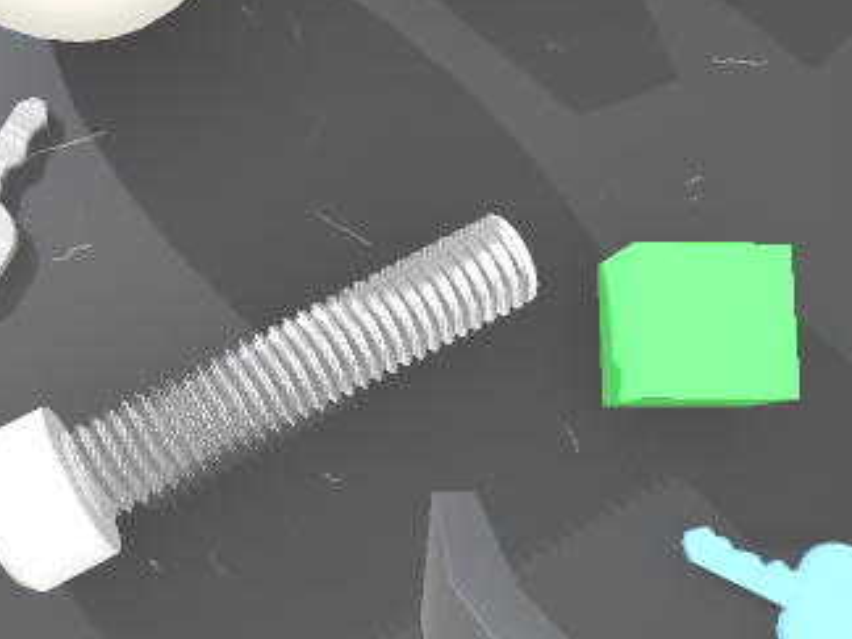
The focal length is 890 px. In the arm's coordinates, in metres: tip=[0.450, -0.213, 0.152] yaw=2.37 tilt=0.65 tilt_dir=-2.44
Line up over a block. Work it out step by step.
Block: pixel (698, 324)
Where the gripper would land if it went straight down: (200, 534)
Gap right in the picture ≈ 0.099 m
Gap up in the picture ≈ 0.042 m
Picture right, in the arm's axes = (cos(yaw), sin(yaw)) = (cos(2.37), sin(2.37)) = (-0.717, 0.697)
Picture up, in the arm's axes = (-sin(yaw), cos(yaw)) = (-0.697, -0.717)
Move = gap right · picture right + gap up · picture up = 0.099 · (-0.717, 0.697) + 0.042 · (-0.697, -0.717) = (-0.100, 0.039) m
Goal = tip + move = (0.450, -0.213) + (-0.100, 0.039) = (0.350, -0.174) m
Distance to move = √((-0.100)² + 0.039²) = 0.107 m
Lined up to begin with (within 0.02 m)? 0.107 ≥ 0.02, so no
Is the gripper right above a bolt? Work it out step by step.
Bolt: pixel (343, 343)
Where the gripper would land if it went straight down: (200, 534)
Gap right in the picture ≈ 0.027 m
Gap up in the picture ≈ 0.036 m
Picture right, in the arm's axes = (cos(yaw), sin(yaw)) = (cos(2.37), sin(2.37)) = (-0.717, 0.697)
Picture up, in the arm's axes = (-sin(yaw), cos(yaw)) = (-0.697, -0.717)
Move = gap right · picture right + gap up · picture up = 0.027 · (-0.717, 0.697) + 0.036 · (-0.697, -0.717) = (-0.044, -0.007) m
Goal = tip + move = (0.450, -0.213) + (-0.044, -0.007) = (0.406, -0.220) m
Distance to move = √((-0.044)² + (-0.007)²) = 0.045 m
Lined up (within 0.02 m)? 0.045 ≥ 0.02, so no
